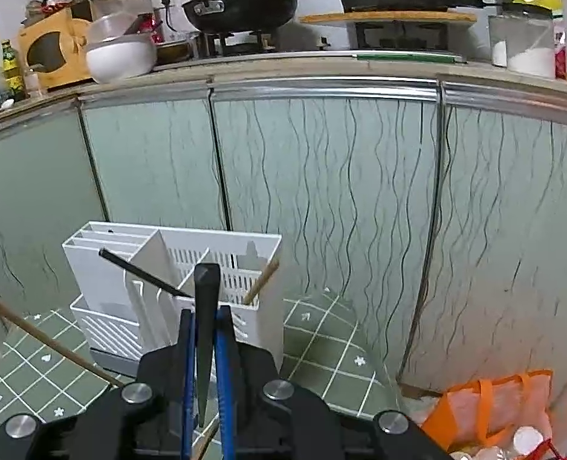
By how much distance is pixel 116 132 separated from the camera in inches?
34.27

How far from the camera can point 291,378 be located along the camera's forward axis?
43.2cm

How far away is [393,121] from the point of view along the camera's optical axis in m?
0.59

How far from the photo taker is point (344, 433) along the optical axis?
2.93 inches

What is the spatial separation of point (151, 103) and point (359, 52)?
1.562 ft

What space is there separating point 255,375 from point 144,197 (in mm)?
932

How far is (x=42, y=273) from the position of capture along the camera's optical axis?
86.6cm

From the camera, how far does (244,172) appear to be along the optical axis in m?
0.77

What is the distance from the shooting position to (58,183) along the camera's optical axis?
2.886 feet

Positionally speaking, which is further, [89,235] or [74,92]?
[74,92]

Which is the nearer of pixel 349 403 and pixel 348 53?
pixel 349 403

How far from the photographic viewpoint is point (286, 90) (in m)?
0.65

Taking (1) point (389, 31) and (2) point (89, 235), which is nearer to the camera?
(2) point (89, 235)

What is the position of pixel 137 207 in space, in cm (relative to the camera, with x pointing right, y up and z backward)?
(-40.1, 6.2, -97.2)

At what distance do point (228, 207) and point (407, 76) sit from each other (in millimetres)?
481

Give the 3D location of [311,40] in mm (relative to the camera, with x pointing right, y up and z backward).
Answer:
(119, 621, -1118)

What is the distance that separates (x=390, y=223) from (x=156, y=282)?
492 millimetres

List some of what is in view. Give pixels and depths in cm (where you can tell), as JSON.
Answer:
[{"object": "green checked table", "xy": [300, 364], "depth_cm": 45.1}, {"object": "black chopstick", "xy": [205, 317], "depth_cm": 10.8}, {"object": "orange bag", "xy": [489, 401], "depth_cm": 53.4}, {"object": "wooden chopstick", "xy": [261, 281]}, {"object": "white slotted utensil holder", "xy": [179, 293], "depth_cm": 32.2}]
